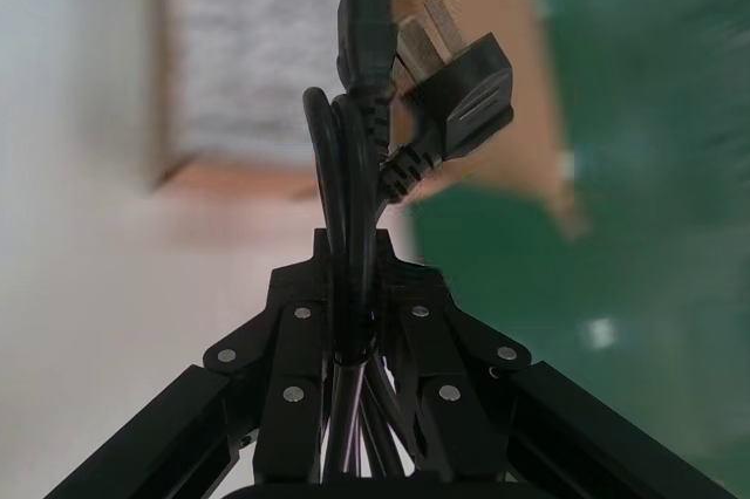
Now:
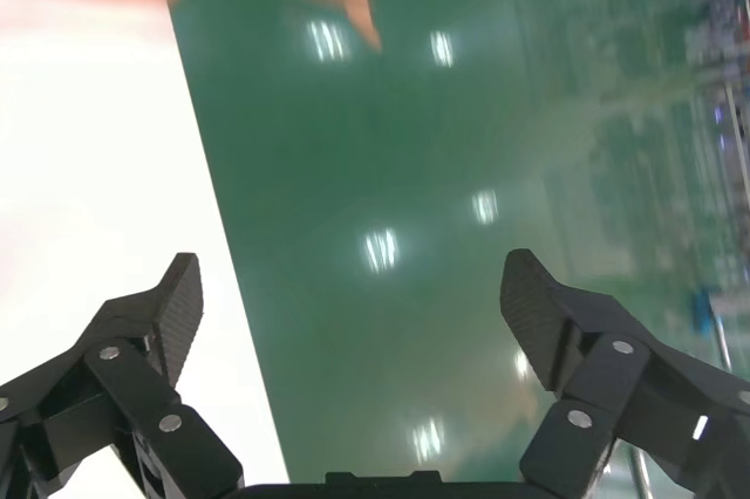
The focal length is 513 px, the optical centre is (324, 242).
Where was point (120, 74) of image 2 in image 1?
hidden
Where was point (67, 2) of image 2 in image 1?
[311, 219]
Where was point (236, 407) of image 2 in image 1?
out of view
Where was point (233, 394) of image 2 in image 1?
out of view
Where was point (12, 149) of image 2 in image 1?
hidden
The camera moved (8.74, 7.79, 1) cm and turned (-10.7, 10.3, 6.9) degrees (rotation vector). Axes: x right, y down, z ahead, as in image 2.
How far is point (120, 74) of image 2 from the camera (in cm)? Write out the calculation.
Match in image 1: hidden, so can't triangulate
Estimated depth ≈ 33.9 cm
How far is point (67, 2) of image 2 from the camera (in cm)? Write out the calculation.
Match in image 1: (311, 219)
Lens distortion: small
Without the rotation = (311, 219) rotated by (10.7, -10.3, -6.9) degrees = (207, 127)
Shift in x = 207 - 67 = 140 px
Pixels from centre = 207 - 324 = -117 px
Depth = (focal length × move right - pixels from centre × move ahead) / shift = (513 × 8.74 - (-117) × 1) / 140 = (4483.62 - (-117)) / 140 = 4600.62 / 140 = 32.9 cm
